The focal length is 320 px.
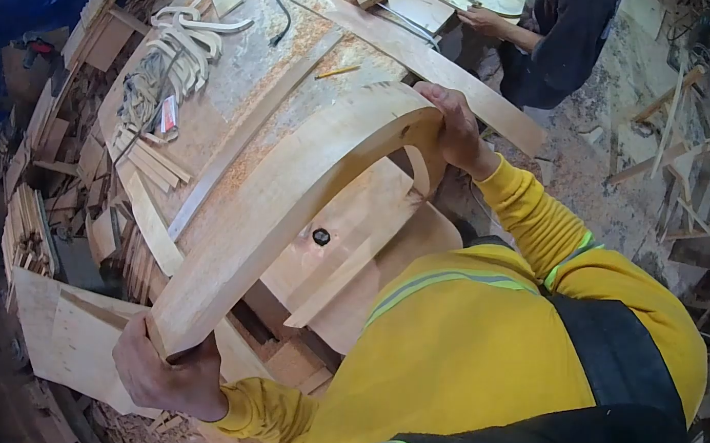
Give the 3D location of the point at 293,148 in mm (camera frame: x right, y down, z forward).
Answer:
(-42, -48, 205)

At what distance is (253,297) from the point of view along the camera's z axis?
1487 millimetres

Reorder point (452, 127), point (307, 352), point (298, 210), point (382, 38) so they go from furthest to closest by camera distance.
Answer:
point (307, 352), point (382, 38), point (452, 127), point (298, 210)

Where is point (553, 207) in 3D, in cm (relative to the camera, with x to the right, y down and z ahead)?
(26.2, -1.1, 35.9)

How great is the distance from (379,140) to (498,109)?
0.590 m

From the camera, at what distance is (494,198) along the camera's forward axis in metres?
0.374

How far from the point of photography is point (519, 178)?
1.160 feet

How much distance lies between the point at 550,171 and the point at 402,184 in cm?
99.1

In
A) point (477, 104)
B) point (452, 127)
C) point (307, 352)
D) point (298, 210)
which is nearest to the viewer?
point (298, 210)

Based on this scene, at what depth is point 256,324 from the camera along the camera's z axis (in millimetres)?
1408

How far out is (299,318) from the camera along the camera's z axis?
75.0 cm

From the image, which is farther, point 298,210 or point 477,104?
point 477,104

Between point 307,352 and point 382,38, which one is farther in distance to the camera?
point 307,352

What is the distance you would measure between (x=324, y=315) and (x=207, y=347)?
540 mm

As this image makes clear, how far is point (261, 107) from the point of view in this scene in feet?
2.843

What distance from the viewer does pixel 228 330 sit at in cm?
82.1

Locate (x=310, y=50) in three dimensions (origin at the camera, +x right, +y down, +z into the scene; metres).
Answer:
(-0.137, -0.496, 0.822)

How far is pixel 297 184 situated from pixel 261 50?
898mm

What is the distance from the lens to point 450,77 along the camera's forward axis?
0.710 metres

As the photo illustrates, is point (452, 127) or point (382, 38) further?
point (382, 38)

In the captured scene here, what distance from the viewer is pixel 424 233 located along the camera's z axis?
28.63 inches

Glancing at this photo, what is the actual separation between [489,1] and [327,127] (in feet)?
2.697

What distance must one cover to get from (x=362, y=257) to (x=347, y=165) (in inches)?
20.27
